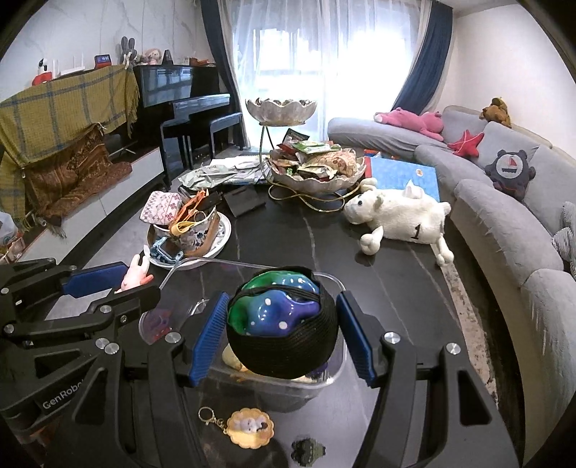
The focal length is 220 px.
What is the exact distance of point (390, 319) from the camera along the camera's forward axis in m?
0.32

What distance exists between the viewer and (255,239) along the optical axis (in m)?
0.49

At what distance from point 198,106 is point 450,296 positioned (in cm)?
205.4

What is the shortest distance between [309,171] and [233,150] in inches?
90.25

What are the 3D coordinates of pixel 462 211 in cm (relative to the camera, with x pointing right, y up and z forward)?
(95.6, 12.4, 88.2)

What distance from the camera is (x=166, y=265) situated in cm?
38.6

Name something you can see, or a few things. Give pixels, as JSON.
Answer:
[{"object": "cookie-shaped keychain", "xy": [248, 427]}]

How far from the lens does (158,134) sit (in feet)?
4.66

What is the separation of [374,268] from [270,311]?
0.37 m

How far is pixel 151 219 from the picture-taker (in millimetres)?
409

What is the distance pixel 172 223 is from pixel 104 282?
30.7 cm

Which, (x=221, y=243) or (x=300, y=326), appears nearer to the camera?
(x=300, y=326)

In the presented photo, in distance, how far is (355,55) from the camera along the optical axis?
1827 millimetres

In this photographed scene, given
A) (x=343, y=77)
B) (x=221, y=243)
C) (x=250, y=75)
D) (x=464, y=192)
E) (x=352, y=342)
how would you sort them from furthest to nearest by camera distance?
1. (x=250, y=75)
2. (x=343, y=77)
3. (x=464, y=192)
4. (x=221, y=243)
5. (x=352, y=342)

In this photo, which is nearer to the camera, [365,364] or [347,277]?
[365,364]

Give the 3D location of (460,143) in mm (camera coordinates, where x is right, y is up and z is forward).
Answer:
(1566, 799, 1335)

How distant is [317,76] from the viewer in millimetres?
2098

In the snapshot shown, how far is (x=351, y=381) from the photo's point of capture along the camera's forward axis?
0.24 meters
